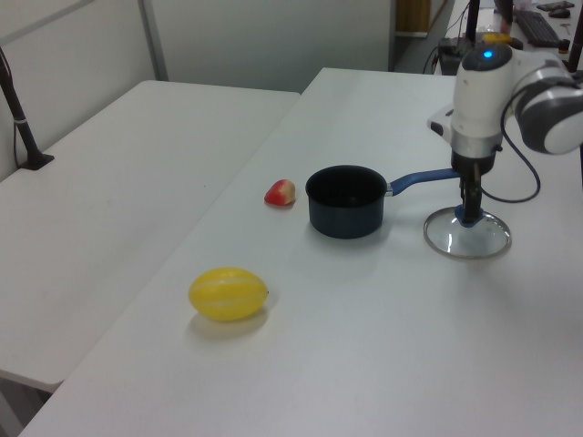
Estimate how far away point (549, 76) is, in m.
0.825
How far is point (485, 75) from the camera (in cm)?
81.9
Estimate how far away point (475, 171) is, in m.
0.970
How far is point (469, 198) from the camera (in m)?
0.980
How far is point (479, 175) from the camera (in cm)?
97.8
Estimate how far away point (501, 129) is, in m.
0.904
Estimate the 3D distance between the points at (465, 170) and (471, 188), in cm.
3.8
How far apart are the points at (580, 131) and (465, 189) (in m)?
0.262
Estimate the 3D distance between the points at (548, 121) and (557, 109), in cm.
2.0
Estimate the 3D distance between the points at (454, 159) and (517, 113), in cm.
15.7
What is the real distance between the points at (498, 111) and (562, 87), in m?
0.095
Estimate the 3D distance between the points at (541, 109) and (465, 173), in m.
0.203
